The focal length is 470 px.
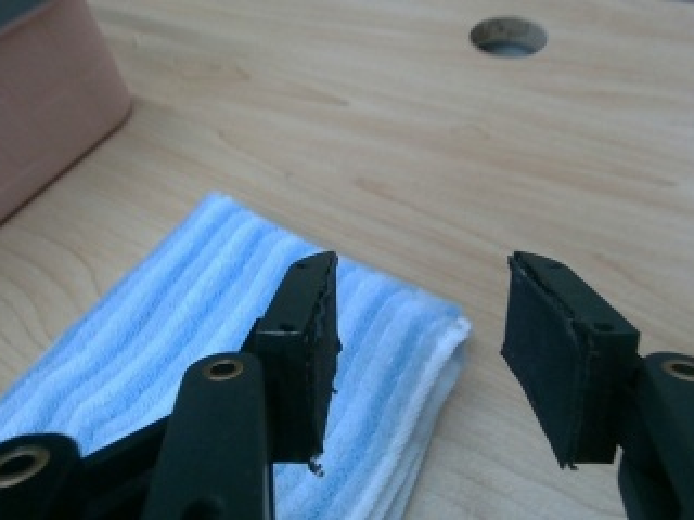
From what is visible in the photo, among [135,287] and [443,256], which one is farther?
[443,256]

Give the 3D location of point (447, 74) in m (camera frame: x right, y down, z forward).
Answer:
(0.061, -0.111, 0.278)

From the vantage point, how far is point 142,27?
0.352m

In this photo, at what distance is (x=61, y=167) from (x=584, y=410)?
27.4 cm

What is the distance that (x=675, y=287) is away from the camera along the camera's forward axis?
0.179m

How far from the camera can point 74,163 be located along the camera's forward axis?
266 millimetres

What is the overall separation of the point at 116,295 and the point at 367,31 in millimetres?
236

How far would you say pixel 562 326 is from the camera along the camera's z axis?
0.073 meters

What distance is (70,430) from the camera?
153mm

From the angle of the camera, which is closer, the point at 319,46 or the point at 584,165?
the point at 584,165

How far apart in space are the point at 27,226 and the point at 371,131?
7.04 inches

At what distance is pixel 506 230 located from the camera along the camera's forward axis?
0.205 m

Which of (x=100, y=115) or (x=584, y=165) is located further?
(x=100, y=115)

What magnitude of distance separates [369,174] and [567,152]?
0.100 metres

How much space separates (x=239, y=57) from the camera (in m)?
0.314

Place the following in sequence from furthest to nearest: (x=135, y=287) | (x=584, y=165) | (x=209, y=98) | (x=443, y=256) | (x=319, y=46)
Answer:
(x=319, y=46) → (x=209, y=98) → (x=584, y=165) → (x=443, y=256) → (x=135, y=287)

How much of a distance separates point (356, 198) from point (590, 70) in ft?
0.543

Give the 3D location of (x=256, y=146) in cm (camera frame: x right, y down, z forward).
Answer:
(-4.8, -6.1, 25.8)

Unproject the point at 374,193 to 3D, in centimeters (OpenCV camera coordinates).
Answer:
(1.4, -3.2, 22.8)

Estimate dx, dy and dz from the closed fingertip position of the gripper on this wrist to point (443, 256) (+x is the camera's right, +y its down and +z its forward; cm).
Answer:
(2.4, -0.8, 9.0)

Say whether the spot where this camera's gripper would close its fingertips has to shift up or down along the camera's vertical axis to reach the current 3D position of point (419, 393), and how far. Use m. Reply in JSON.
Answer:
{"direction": "down", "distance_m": 0.033}

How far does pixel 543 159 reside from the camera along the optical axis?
22.8 cm

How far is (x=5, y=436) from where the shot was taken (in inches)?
6.05

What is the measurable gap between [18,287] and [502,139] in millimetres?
239

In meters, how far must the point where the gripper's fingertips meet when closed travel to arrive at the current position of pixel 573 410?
0.047

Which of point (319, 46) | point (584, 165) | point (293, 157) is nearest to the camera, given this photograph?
point (584, 165)

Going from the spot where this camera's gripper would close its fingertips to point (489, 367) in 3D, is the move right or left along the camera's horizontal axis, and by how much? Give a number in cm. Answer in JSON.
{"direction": "right", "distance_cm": 3.5}
